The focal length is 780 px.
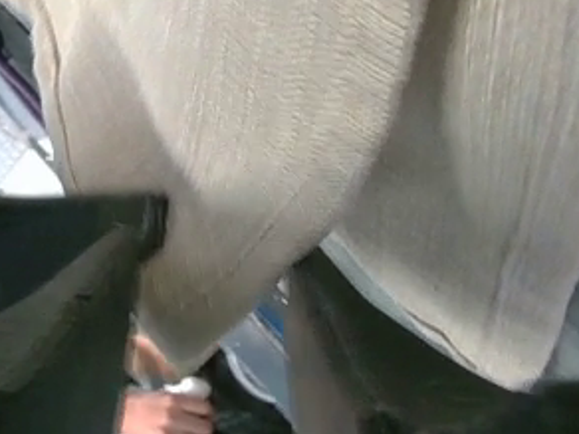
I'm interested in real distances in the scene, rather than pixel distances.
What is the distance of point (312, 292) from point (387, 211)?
3.0 centimetres

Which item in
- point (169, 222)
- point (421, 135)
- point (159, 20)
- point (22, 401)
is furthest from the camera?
point (169, 222)

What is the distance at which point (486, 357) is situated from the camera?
0.14m

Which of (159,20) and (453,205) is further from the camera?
(159,20)

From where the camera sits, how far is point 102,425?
11.8 cm

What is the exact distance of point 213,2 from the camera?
11.6 centimetres

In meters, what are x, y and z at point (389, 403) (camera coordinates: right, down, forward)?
(0.009, 0.016, 0.072)

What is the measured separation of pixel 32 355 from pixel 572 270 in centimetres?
6.8

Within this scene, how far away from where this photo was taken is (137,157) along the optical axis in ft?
0.54

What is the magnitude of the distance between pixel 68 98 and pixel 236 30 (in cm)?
8.7

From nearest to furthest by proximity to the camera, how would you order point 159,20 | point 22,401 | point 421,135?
point 22,401 → point 421,135 → point 159,20

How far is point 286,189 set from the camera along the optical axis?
123 millimetres

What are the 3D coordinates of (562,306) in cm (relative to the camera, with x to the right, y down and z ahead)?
(3.8, 1.2, 11.4)

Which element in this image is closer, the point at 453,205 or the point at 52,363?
the point at 52,363

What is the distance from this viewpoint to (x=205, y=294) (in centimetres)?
15.1

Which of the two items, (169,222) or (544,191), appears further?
(169,222)

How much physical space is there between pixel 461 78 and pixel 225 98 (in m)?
0.04

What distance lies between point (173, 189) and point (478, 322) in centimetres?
6.2

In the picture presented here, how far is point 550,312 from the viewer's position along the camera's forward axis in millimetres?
117

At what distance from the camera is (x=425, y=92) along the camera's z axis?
10.2 cm

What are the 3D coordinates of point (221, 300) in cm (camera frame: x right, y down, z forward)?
(-1.3, 1.5, 14.8)

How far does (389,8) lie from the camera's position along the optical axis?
87 mm

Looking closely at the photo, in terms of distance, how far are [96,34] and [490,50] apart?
107 millimetres
